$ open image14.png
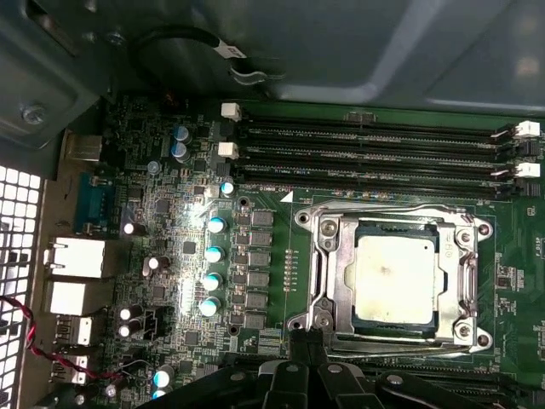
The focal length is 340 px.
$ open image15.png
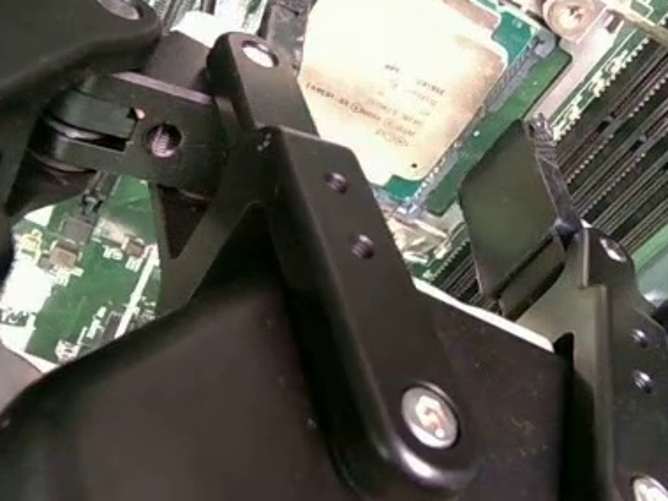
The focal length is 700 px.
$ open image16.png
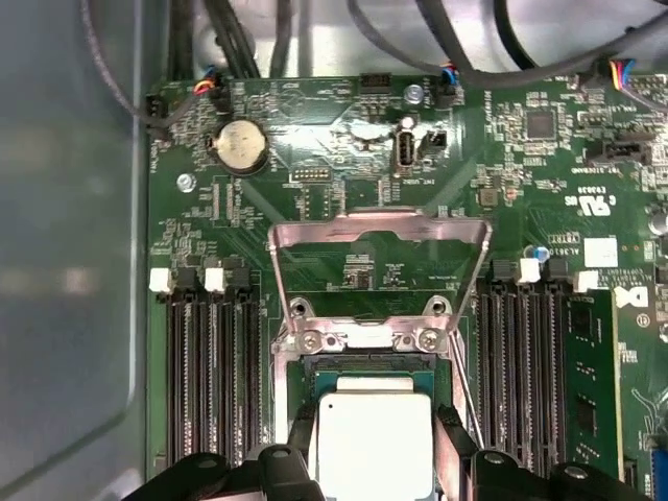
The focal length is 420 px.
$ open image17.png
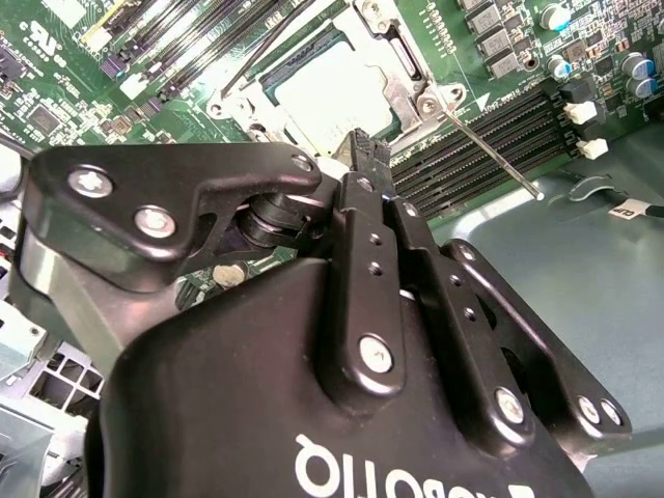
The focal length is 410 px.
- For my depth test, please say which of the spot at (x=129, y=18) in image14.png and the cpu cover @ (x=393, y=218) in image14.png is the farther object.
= cpu cover @ (x=393, y=218) in image14.png
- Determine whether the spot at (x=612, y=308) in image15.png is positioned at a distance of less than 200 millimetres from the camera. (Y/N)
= Y.
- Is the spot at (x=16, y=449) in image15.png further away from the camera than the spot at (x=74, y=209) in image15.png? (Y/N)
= N.
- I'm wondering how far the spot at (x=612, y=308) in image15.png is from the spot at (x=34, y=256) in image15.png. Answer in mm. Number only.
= 158
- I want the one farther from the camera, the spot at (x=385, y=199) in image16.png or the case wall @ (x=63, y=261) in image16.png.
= spot at (x=385, y=199) in image16.png
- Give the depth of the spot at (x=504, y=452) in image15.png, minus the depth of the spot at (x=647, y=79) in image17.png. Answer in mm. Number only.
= -92
